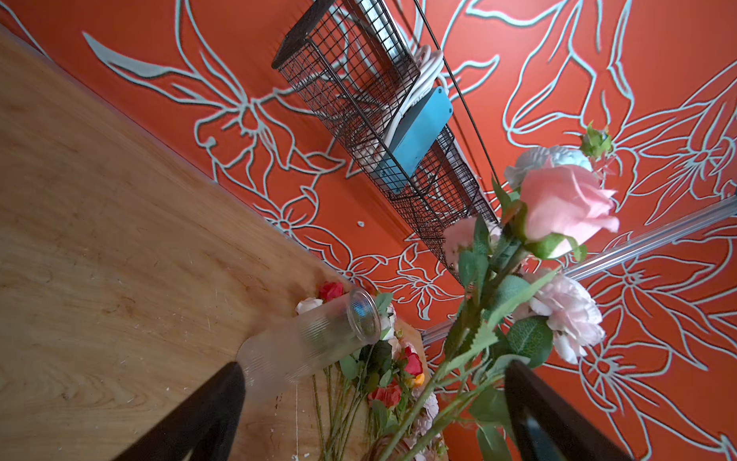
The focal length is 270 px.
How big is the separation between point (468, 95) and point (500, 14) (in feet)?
0.36

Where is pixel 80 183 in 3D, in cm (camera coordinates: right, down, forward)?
(-34.7, -5.3, 32.7)

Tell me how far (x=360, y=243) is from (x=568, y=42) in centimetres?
53.3

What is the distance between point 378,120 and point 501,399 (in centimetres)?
31.1

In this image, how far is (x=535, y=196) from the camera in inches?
6.62

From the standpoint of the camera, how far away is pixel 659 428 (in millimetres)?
593

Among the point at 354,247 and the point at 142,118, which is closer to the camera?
the point at 142,118

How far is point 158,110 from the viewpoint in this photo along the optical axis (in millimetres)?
433

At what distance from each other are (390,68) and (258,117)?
0.769 ft

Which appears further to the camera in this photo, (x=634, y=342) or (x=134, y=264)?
(x=634, y=342)

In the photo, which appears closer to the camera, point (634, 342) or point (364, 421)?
point (364, 421)

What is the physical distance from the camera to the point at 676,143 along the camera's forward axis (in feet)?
1.82

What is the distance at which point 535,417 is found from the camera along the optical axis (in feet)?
0.25

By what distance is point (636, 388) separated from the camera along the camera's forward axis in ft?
2.11

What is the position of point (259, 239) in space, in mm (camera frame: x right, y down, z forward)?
(-214, 16, 530)

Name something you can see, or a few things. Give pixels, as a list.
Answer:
- clear ribbed glass [311,342]

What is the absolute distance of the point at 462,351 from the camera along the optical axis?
0.18 m

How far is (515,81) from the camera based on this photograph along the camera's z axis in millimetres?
445
